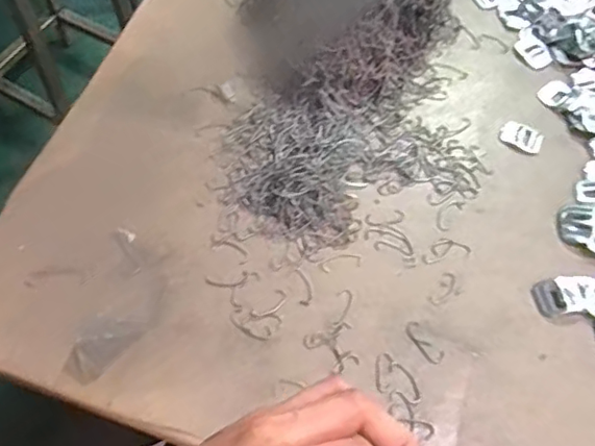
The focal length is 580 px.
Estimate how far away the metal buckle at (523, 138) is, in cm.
57.1
